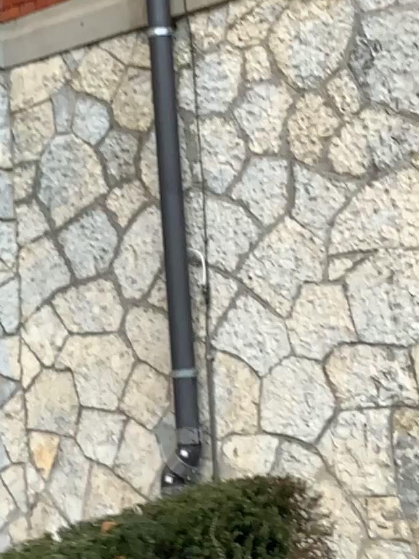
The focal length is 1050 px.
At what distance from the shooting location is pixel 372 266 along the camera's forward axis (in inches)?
171

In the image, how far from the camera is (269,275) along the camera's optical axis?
463 centimetres

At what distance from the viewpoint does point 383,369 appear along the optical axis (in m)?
4.30

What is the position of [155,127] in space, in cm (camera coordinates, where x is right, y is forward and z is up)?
(-25, 486, 71)

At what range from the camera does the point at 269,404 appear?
15.2ft

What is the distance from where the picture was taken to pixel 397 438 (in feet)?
14.0

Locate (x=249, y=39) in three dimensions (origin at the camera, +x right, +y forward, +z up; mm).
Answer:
(181, 4678, 1078)

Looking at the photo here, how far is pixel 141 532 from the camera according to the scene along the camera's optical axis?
10.4ft

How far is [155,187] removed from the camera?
15.9 feet

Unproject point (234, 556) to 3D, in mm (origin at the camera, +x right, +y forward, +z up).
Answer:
(79, 3446, -887)

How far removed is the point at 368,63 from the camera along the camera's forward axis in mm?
4329

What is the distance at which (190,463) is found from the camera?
4952mm
